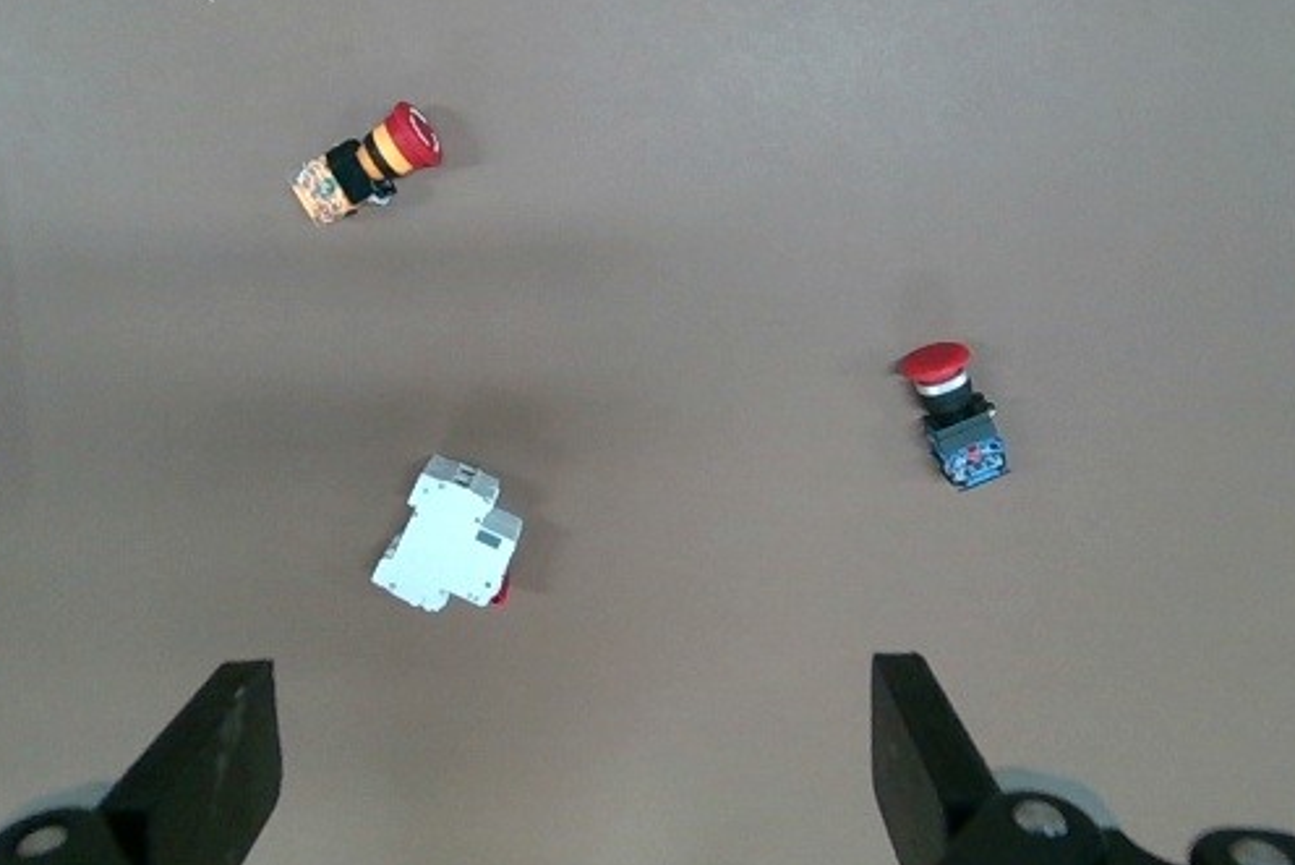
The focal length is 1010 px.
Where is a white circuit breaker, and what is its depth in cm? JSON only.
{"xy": [458, 544], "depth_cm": 56.6}
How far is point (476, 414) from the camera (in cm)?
59.0
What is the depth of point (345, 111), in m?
0.56
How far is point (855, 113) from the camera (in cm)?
55.6
